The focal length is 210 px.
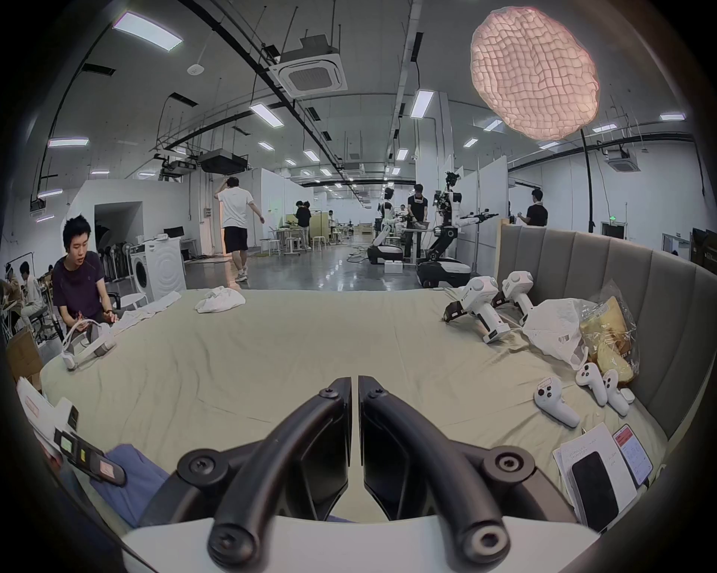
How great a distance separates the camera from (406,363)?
1.590 ft

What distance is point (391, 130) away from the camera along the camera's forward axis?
554.9 cm

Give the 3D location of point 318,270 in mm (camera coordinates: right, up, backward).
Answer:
(-752, 305, -3880)

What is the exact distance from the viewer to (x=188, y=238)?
18.687 feet

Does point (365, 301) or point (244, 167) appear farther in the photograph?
point (244, 167)

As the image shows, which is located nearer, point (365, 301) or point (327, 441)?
point (327, 441)

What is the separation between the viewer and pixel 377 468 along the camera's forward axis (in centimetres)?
7.1

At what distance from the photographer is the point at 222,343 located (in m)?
0.549

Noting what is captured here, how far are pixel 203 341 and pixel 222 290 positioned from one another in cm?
38.7

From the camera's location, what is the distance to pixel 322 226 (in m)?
6.552

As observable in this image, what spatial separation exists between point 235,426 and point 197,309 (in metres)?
0.726

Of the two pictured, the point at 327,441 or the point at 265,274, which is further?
the point at 265,274

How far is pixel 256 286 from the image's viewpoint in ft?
9.917

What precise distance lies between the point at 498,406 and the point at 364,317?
0.515 m

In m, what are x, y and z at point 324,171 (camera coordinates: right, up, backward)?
(-1.227, 4.152, -6.840)

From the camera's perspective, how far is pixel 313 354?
526 millimetres

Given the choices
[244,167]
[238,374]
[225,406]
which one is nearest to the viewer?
[225,406]

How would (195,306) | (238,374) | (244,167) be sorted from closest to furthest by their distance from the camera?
(238,374) < (195,306) < (244,167)

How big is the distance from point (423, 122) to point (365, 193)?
300.1 centimetres

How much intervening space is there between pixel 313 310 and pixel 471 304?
22.50 inches

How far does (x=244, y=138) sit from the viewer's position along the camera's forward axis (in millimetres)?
5355

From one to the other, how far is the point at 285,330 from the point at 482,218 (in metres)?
2.520

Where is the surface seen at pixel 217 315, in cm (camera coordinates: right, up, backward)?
(-58.4, -11.6, -74.9)
